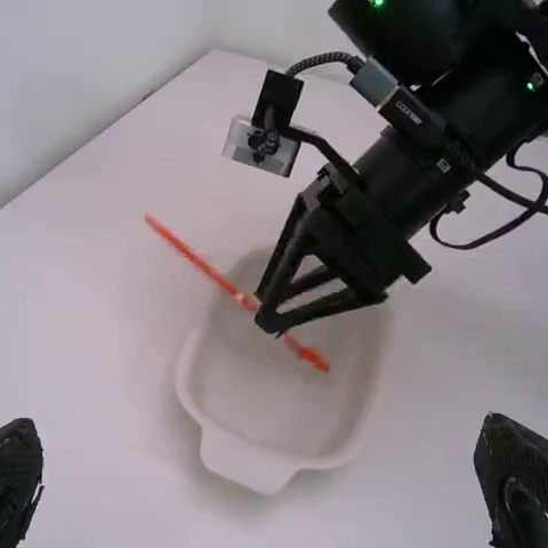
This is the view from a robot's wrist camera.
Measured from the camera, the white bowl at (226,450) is 28 cm away.
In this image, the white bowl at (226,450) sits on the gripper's left.
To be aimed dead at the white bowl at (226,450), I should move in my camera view down.
